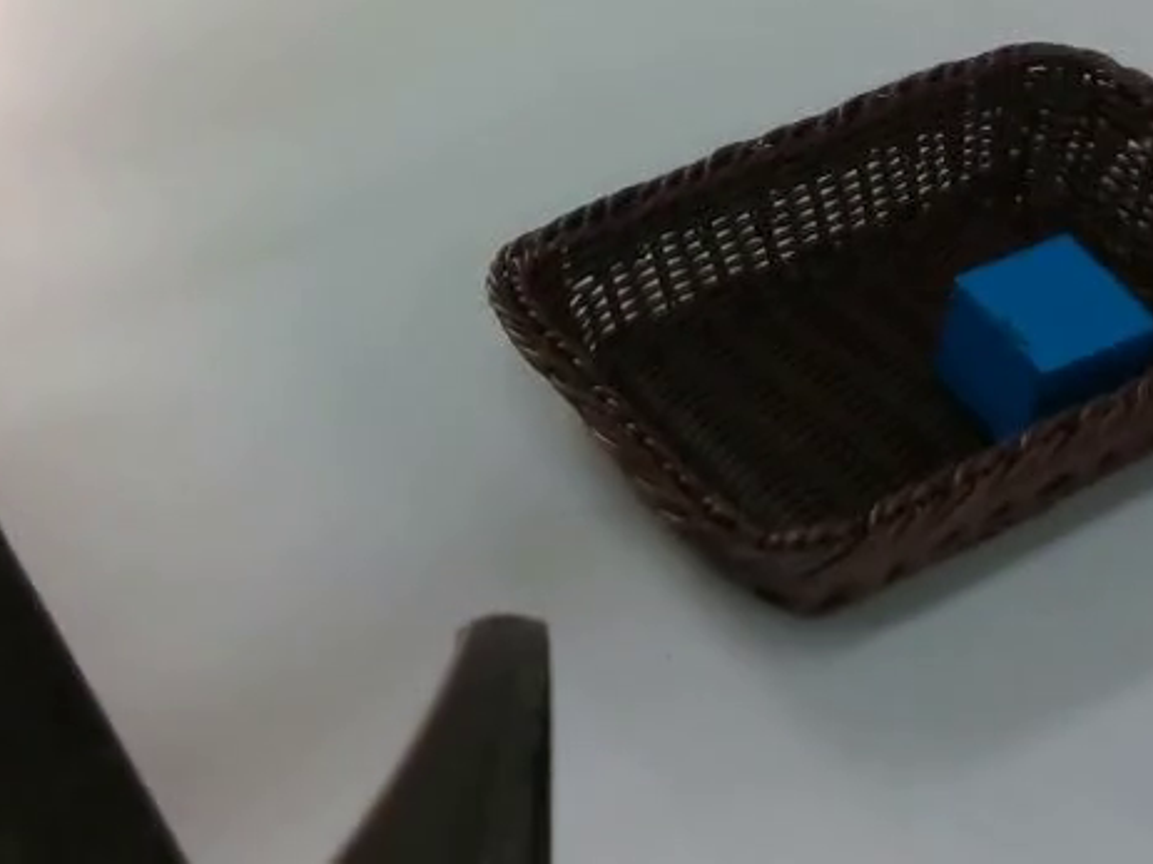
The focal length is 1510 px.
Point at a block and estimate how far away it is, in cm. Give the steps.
Location: (1044, 327)
Edges: (941, 377), (1128, 289)
Apparent size = √((1128 − 941)² + (377 − 289)²) = 207 px
Real size ≈ 7.2 cm
Distance = focal length × real size ÷ apparent size = 1510 × 7.2 ÷ 207 = 52.5 cm
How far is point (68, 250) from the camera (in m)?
0.69
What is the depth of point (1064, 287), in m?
0.54
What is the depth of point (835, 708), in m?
0.49
